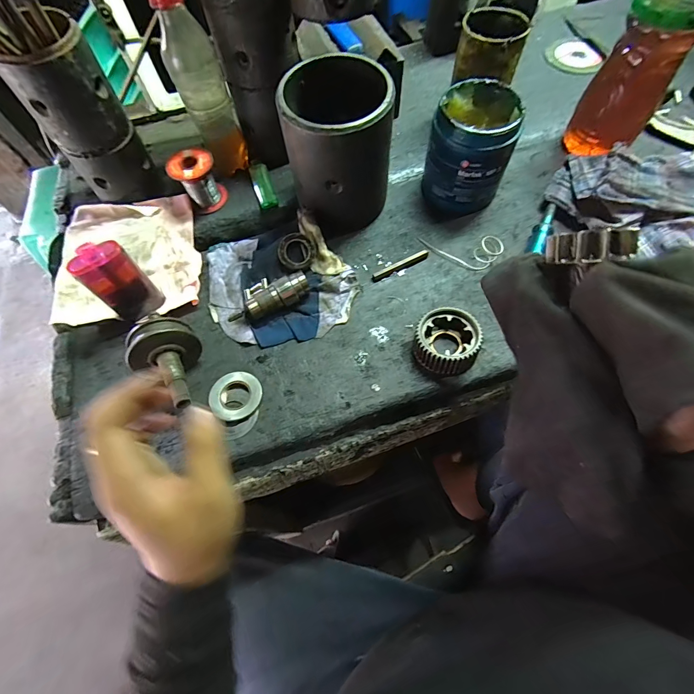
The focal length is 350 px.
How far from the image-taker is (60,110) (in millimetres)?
329

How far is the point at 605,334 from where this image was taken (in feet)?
0.569

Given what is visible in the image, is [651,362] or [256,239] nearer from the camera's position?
[651,362]

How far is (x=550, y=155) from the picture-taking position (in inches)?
18.22

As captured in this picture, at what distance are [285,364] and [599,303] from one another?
10.82 inches

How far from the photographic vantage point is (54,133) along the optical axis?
34.7 cm

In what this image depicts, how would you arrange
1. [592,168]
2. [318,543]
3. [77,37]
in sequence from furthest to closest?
[318,543]
[592,168]
[77,37]

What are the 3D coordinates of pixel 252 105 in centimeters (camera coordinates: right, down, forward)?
(-11.1, -28.4, 41.4)

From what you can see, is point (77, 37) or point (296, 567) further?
point (296, 567)

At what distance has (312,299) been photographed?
0.391 meters

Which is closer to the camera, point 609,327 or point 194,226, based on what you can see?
point 609,327

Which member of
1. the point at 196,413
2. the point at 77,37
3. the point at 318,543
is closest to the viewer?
the point at 196,413

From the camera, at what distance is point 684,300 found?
15.6cm

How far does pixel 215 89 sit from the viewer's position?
0.387m

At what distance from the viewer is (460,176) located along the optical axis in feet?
1.262

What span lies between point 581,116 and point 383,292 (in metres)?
0.338

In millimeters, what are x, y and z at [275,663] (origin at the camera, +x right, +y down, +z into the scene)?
(-77, 343, 382)

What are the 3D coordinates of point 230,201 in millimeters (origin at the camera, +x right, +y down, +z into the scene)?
(-151, -188, 456)

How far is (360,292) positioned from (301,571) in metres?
0.358

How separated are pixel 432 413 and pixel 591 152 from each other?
1.279 feet

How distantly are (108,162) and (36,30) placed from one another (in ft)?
0.374

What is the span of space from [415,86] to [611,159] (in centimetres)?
30.7

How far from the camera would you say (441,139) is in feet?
1.213
